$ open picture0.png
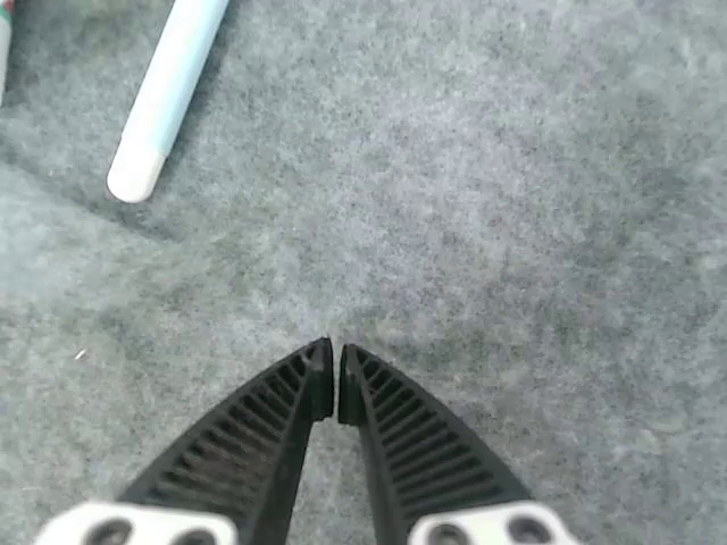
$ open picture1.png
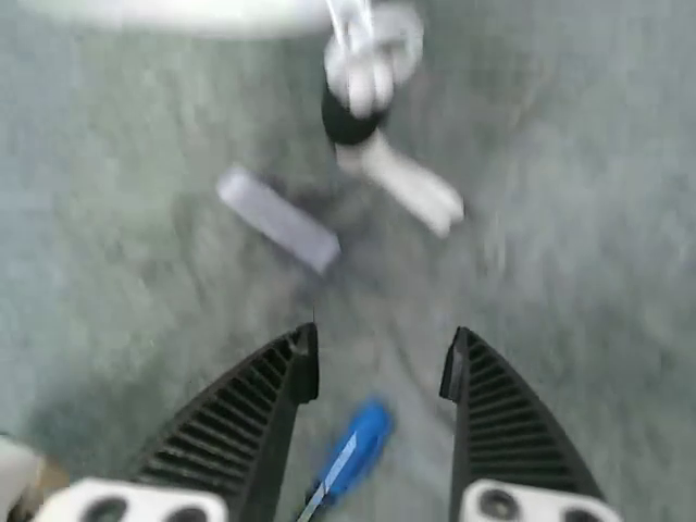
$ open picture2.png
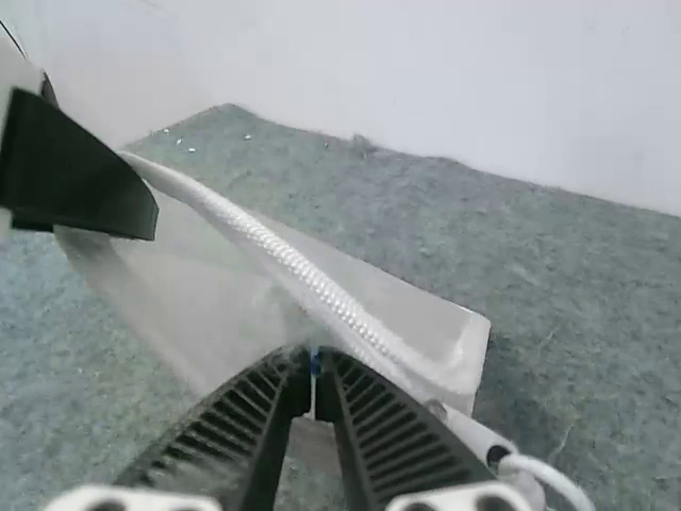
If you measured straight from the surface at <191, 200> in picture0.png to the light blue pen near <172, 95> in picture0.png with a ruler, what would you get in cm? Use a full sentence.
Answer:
The distance separating the surface at <191, 200> in picture0.png and the light blue pen near <172, 95> in picture0.png is roughly 2.7 cm.
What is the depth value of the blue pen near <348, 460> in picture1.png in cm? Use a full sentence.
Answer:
Relative to the camera, the blue pen near <348, 460> in picture1.png sits at a depth of 20.3 cm.
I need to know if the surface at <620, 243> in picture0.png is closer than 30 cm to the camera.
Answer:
yes
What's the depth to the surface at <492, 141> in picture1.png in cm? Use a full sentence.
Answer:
The surface at <492, 141> in picture1.png has a depth from the camera of 23.0 cm.
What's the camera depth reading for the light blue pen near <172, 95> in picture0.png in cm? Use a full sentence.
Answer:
The light blue pen near <172, 95> in picture0.png has a depth from the camera of 13.5 cm.
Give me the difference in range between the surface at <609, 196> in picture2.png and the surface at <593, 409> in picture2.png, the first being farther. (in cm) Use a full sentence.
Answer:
Taking the surface at <593, 409> in picture2.png as the reference, the surface at <609, 196> in picture2.png is farther away by 13.1 cm.
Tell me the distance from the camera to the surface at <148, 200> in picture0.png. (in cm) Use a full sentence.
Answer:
The surface at <148, 200> in picture0.png has a depth from the camera of 13.9 cm.
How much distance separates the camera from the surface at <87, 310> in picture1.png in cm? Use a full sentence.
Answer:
The surface at <87, 310> in picture1.png has a depth from the camera of 23.9 cm.
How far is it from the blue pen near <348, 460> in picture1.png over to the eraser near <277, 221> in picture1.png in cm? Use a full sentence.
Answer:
A string stretched from the blue pen near <348, 460> in picture1.png to the eraser near <277, 221> in picture1.png would measure 10.7 cm.
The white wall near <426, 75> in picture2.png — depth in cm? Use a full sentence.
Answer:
Along the camera's viewing axis, the white wall near <426, 75> in picture2.png is 41.7 cm out.
